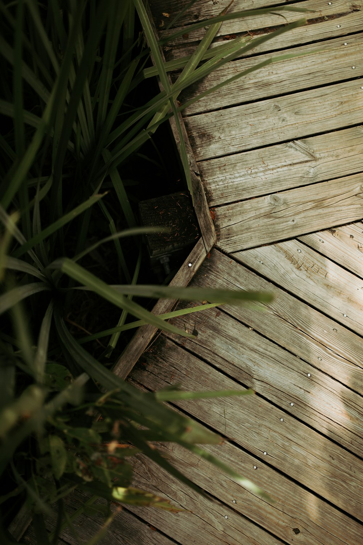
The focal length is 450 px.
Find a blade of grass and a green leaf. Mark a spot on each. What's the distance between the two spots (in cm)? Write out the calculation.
Blade of grass: at (231, 18), depth ≈ 112.9 cm
Green leaf: at (113, 295), depth ≈ 92.1 cm
Difference in the image plane ≈ 72.4 cm
Depth difference = 112.9 - 92.1 = 20.8 cm
Distance = √(difference in the image plane² + depth difference²) = √(72.4² + 20.8²) = 75.3 cm
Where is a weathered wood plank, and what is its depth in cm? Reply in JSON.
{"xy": [159, 309], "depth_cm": 147.0}
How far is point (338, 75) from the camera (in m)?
1.646
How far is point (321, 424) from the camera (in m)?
1.570
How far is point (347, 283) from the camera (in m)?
1.617
